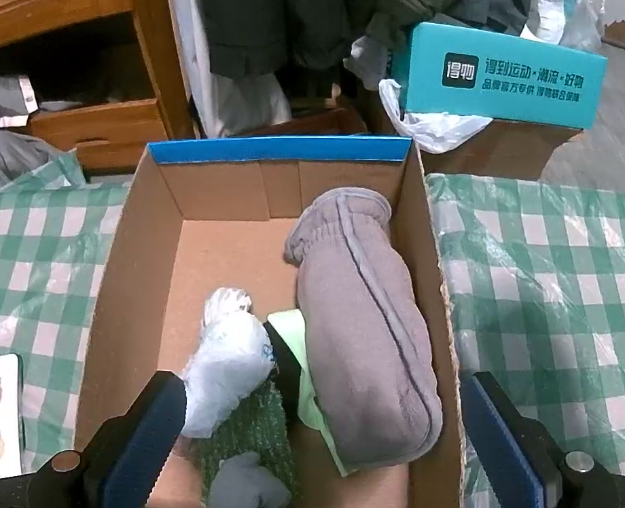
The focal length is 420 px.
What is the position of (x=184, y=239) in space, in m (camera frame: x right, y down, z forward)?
(-0.129, -0.015, 0.406)

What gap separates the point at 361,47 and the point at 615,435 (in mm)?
662

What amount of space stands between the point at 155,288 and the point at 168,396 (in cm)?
26.8

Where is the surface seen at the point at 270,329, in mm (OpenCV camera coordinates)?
(-32, 58, 315)

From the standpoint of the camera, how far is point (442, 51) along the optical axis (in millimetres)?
507

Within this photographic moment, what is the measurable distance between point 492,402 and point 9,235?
531 millimetres

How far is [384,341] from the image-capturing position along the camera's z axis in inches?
10.67

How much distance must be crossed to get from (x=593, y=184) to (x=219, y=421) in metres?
1.09

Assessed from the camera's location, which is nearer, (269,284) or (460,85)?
(269,284)

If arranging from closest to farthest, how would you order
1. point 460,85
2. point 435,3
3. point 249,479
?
point 249,479 → point 435,3 → point 460,85

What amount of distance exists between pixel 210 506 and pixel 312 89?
2.808ft

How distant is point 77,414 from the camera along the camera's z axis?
0.21m

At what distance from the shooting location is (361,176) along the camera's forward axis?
1.158ft

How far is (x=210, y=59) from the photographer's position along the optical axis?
0.57 meters

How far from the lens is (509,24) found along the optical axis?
1.644 feet

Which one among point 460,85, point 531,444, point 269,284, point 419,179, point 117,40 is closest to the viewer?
point 531,444

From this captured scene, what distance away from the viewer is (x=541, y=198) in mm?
413

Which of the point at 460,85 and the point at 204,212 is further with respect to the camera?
the point at 460,85

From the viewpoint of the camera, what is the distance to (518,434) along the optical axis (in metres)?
0.08

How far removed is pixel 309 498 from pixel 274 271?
0.20 metres

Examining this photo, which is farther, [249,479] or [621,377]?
[621,377]

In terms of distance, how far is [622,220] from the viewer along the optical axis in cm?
40.6

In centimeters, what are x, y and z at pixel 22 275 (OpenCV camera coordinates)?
(-33.3, 2.3, 39.3)
